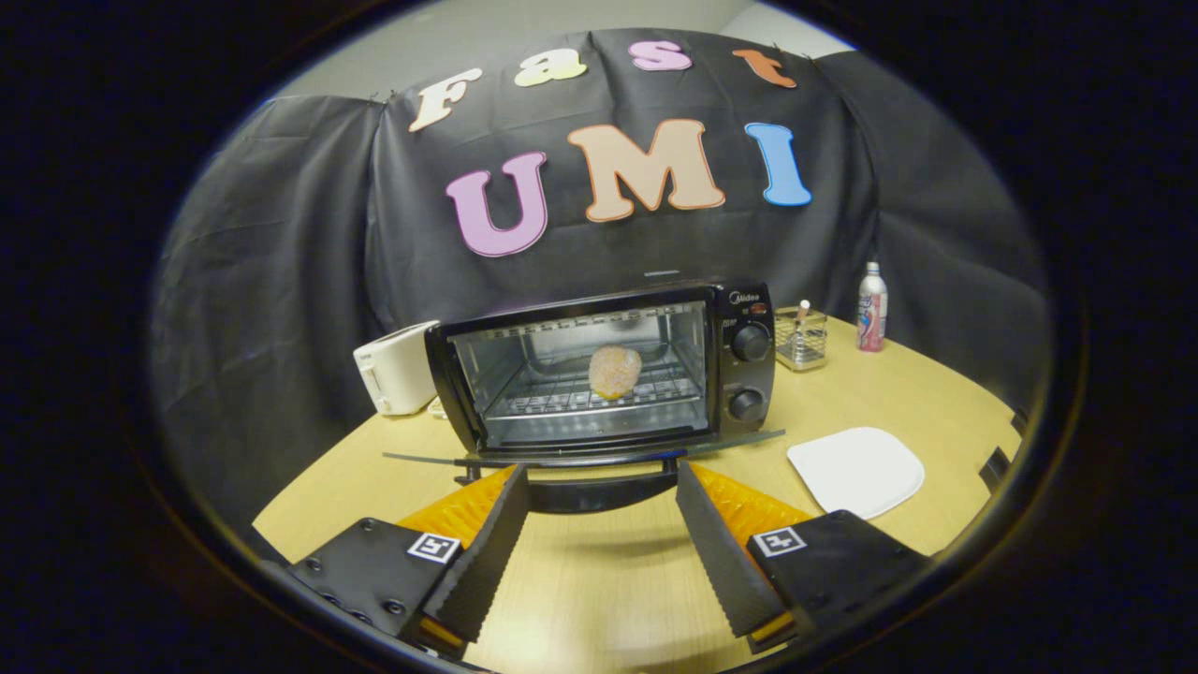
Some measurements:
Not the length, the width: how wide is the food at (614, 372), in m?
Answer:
about 0.055 metres
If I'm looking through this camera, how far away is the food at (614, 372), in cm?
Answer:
about 32.1 centimetres
